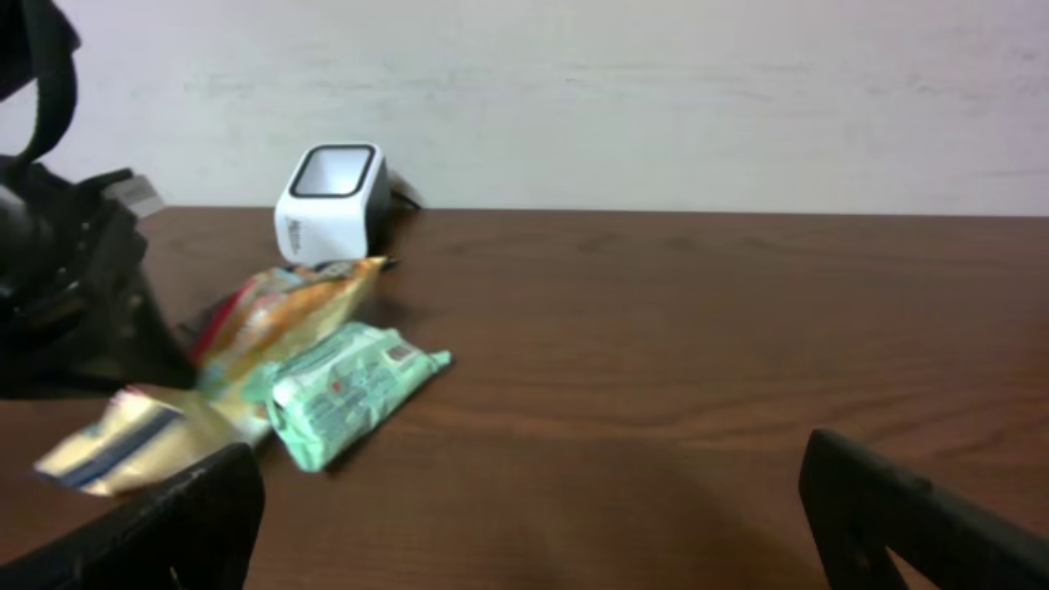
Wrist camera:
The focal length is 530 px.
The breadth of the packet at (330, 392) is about 0.06 m.
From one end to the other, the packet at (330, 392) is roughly 0.10 m.
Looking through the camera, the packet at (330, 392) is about 0.31 m away.
